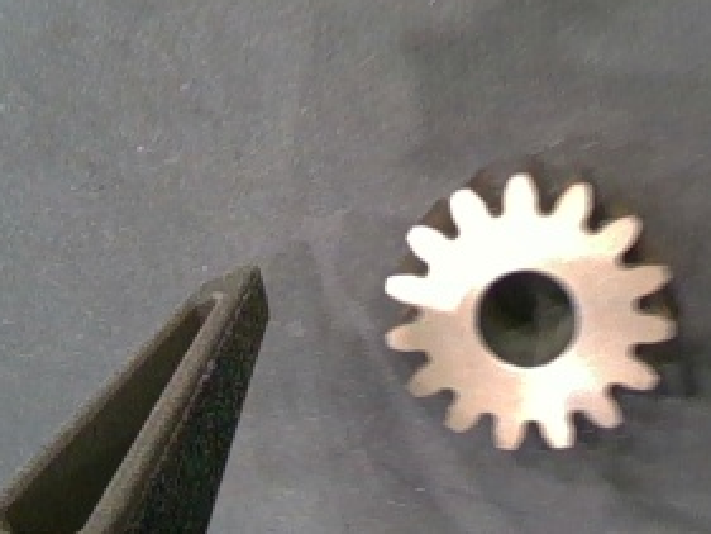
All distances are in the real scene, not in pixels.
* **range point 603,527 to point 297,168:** 9 cm
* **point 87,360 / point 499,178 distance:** 9 cm
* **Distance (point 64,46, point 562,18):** 8 cm
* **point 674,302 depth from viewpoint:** 14 cm
